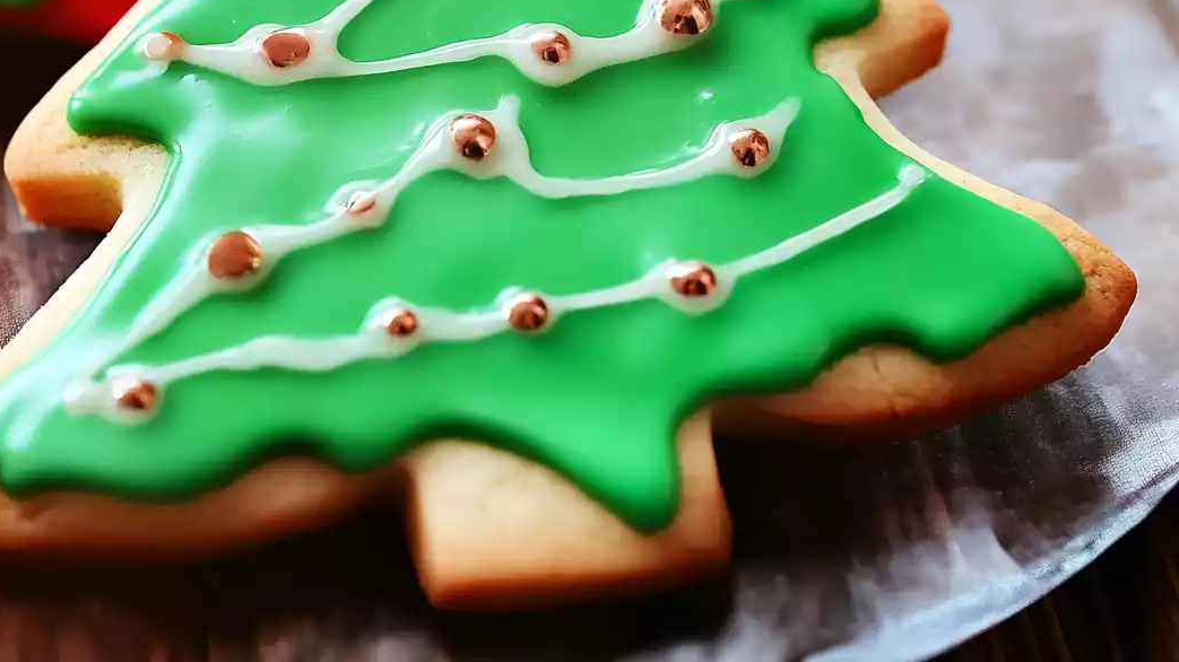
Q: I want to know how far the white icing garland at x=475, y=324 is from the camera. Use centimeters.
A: I'd say 14.5 cm.
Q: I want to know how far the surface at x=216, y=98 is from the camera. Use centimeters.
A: I'd say 15.1 cm.
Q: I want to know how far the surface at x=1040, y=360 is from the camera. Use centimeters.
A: I'd say 15.0 cm.
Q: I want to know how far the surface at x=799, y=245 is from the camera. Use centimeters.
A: I'd say 14.9 cm.
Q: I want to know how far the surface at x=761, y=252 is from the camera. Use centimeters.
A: I'd say 14.8 cm.
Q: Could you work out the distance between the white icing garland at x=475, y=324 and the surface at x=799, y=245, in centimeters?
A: approx 2.4 cm
